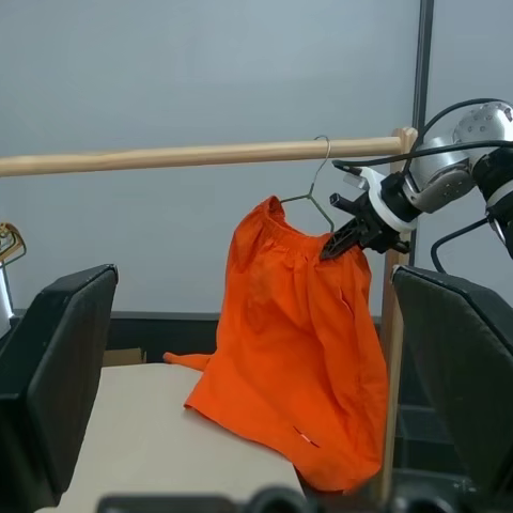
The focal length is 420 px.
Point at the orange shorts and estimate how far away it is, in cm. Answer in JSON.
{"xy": [299, 341], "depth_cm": 58.2}
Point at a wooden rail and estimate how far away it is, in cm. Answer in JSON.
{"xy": [151, 158], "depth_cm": 59.3}
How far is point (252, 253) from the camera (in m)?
0.64
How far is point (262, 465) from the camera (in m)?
0.43
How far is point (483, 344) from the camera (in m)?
0.07
